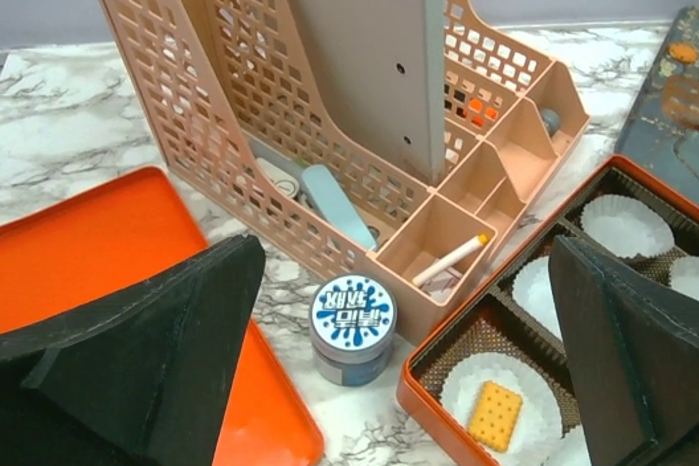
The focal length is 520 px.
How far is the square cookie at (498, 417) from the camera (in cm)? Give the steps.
True size: about 3.4 cm
Edge pixels: (473, 408), (516, 423)
Size in the image = sqrt((516 - 473)^2 + (423 - 408)^2) = 46 px
Depth = focal length * true size / size in the image = 520 * 3.4 / 46 = 38.4 cm
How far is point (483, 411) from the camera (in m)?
0.40
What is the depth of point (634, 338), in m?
0.09
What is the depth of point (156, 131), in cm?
47.4
